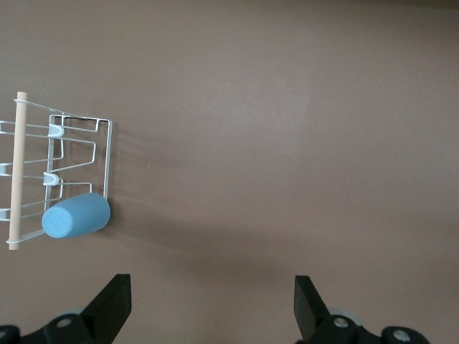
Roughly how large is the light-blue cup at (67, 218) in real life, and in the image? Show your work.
Actual span ≈ 12.6 cm
Opposite edges: (42, 226), (109, 206)
Span in the image = sqrt((109 - 42)^2 + (226 - 206)^2) = 70 px
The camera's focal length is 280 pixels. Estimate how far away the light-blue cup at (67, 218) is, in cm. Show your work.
Distance from the camera = focal length * actual span / span in the image = 280 * 12.6 / 70 = 50.4 cm
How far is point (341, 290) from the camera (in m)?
0.596
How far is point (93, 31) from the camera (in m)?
0.574
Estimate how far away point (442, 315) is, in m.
0.592
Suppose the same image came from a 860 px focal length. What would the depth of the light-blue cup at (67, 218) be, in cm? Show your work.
Distance from the camera = focal length * actual span / span in the image = 860 * 12.6 / 70 = 154.8 cm
